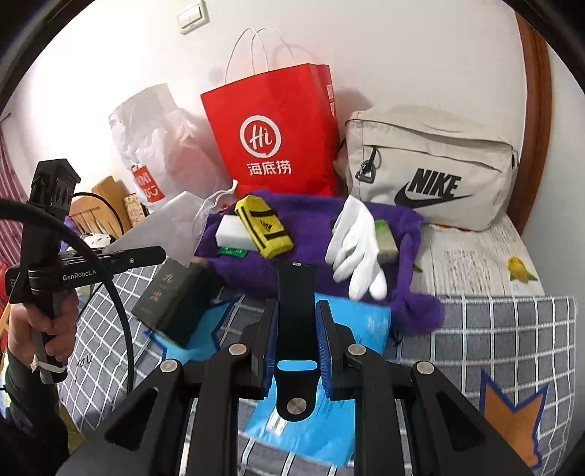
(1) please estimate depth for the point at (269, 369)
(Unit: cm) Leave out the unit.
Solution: 7
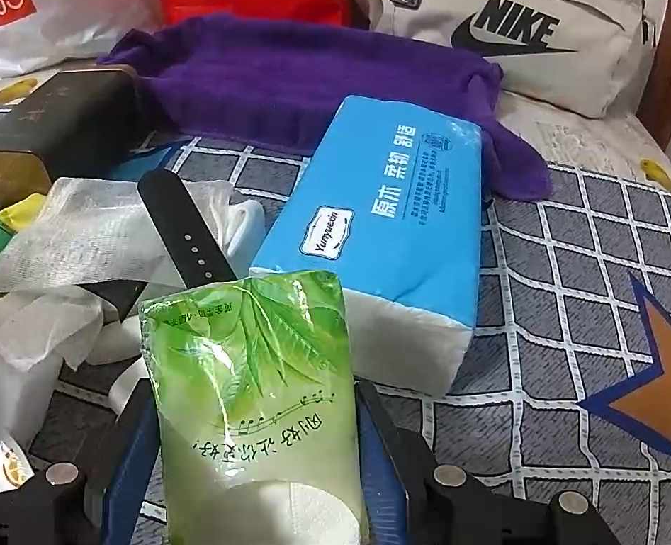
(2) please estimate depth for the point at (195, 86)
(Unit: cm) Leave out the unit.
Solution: 29
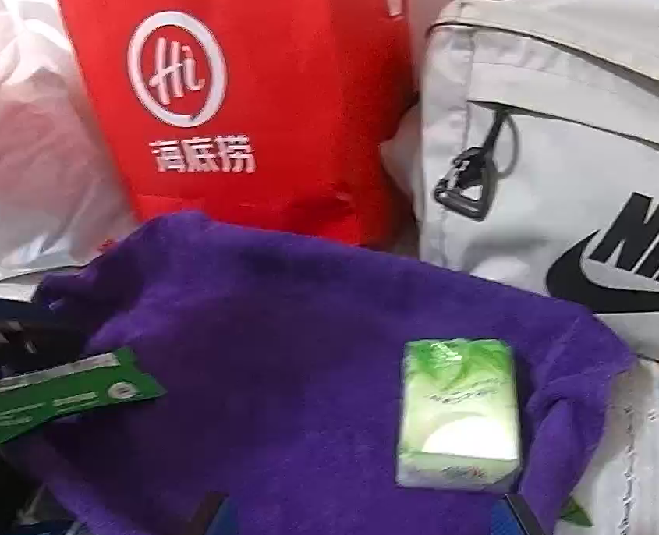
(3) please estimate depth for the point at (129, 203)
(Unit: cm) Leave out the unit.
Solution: 44
